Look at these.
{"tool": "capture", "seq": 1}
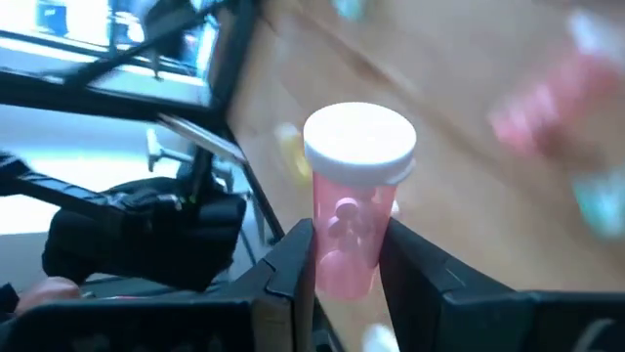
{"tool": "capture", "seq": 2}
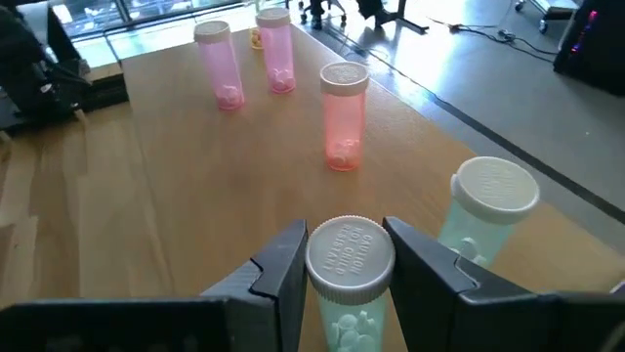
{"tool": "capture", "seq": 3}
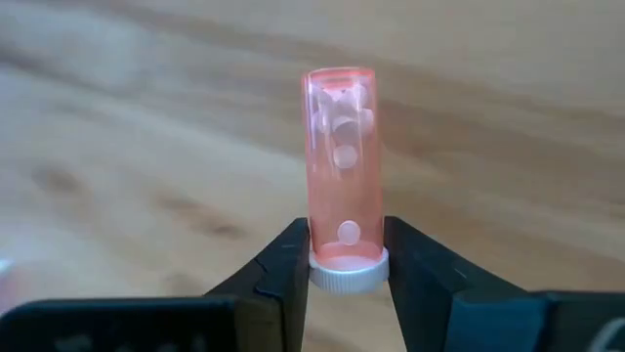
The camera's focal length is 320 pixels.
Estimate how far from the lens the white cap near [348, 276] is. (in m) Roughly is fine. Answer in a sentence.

The estimated depth of the white cap near [348, 276] from the camera is 0.09 metres.

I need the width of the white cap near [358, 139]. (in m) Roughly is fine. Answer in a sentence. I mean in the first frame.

Width-wise, the white cap near [358, 139] comes in at 0.03 metres.

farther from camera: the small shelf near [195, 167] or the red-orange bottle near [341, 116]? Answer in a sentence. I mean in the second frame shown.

Of the small shelf near [195, 167] and the red-orange bottle near [341, 116], the one sitting further away is the small shelf.

